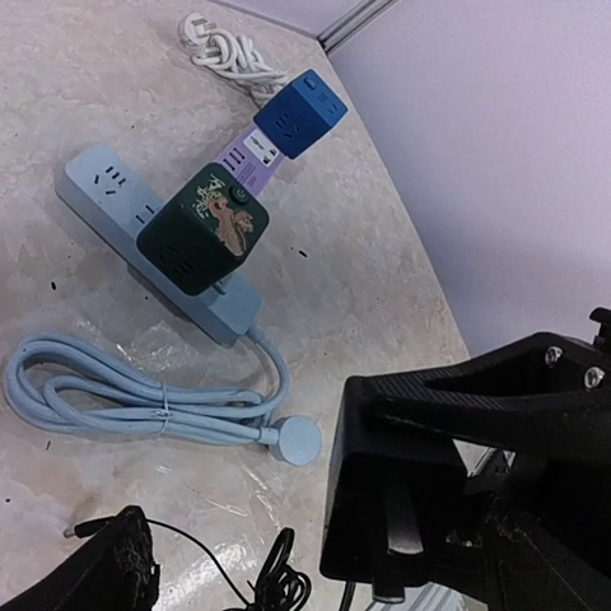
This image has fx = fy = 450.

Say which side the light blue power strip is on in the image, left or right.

left

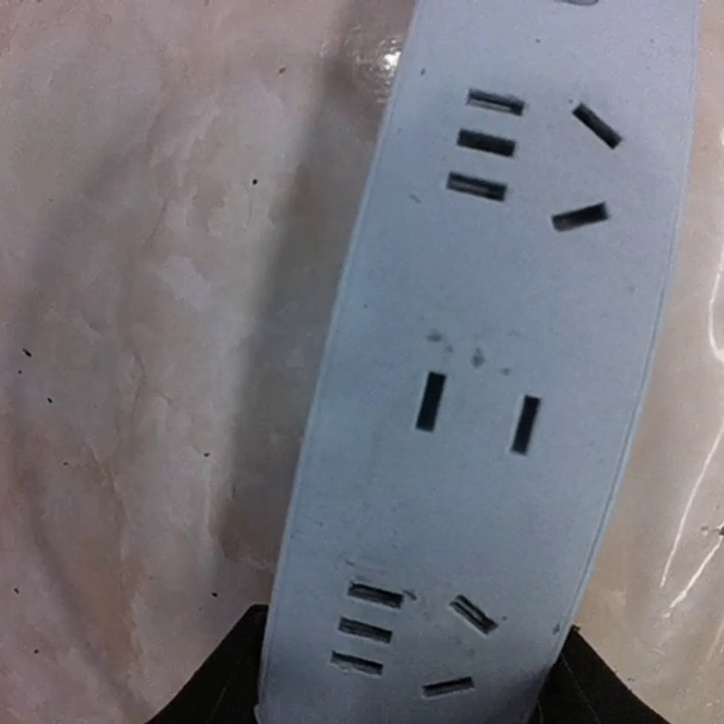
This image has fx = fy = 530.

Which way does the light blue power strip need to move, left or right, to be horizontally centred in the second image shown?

left

